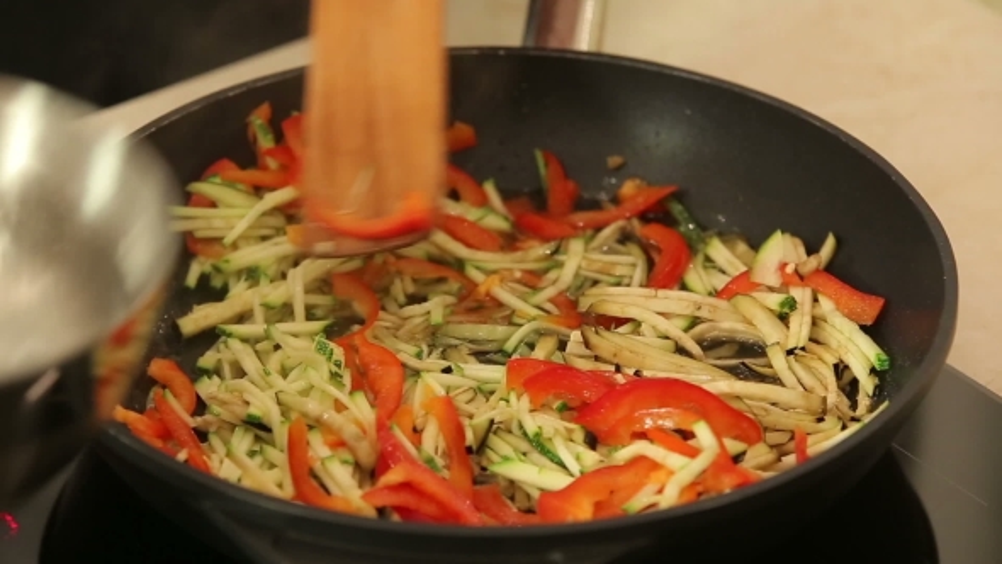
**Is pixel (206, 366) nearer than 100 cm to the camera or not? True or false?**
True

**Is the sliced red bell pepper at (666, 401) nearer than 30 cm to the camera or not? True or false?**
False

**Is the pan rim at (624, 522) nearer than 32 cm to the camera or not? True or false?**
False

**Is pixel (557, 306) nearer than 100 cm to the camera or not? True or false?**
True

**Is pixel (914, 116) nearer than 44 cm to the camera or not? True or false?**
False

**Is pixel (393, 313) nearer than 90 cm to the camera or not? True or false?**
True

